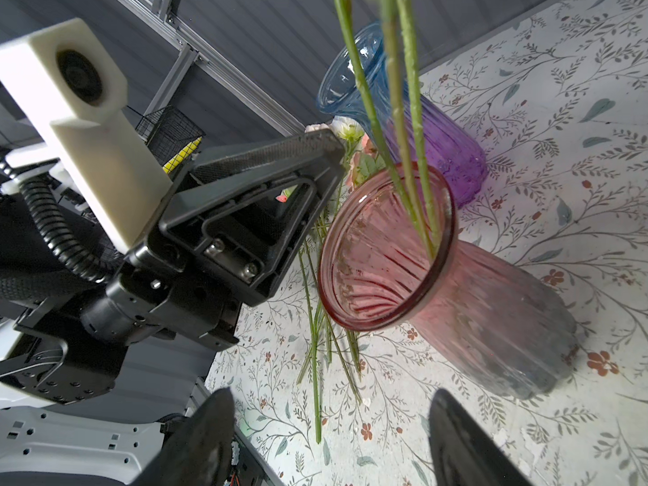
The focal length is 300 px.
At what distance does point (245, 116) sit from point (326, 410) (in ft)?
2.55

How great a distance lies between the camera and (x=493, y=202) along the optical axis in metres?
0.36

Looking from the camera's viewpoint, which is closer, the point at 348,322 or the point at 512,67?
the point at 348,322

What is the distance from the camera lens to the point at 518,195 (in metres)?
0.34

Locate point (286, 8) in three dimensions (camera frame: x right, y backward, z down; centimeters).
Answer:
(-7.8, -62.4, -46.3)

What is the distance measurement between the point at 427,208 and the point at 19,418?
0.50 m

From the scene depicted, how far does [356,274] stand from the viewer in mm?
208

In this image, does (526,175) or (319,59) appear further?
(319,59)

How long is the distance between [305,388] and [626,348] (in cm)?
39.2

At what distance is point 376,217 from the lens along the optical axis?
0.700 ft

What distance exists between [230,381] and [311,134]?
2.143ft

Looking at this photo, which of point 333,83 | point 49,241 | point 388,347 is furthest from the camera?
point 388,347

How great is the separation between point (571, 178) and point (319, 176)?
12.43 inches

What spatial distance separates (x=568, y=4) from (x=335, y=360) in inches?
22.49

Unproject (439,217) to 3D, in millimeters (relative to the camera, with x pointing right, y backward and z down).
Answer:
(65, -168, -14)

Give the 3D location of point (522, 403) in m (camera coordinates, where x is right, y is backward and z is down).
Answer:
(0.177, -0.267, 0.133)

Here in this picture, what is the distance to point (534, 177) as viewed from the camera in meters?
0.34

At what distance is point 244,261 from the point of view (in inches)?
6.12

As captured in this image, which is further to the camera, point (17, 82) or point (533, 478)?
point (533, 478)

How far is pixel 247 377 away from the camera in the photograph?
0.62 metres

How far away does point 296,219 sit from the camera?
5.72 inches

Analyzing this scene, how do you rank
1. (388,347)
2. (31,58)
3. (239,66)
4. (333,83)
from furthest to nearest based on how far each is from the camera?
(239,66)
(388,347)
(333,83)
(31,58)

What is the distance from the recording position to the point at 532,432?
25.5 cm
